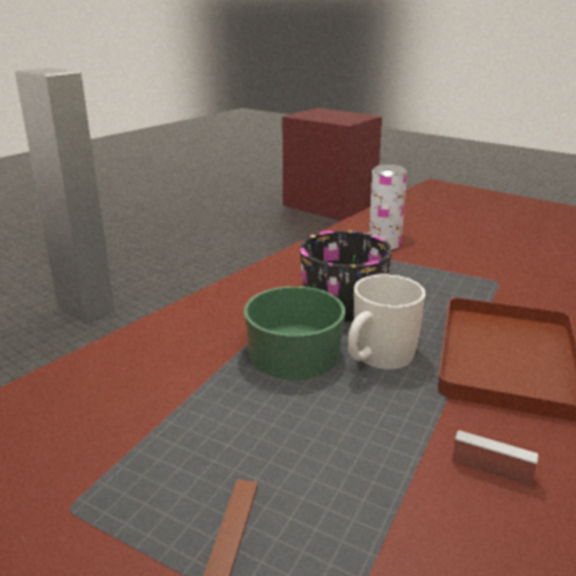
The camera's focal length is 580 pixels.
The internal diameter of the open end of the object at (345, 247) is 4.3 in.
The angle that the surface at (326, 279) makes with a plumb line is 3°.
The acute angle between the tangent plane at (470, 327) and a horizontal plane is 0°.
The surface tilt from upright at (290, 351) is 4°.
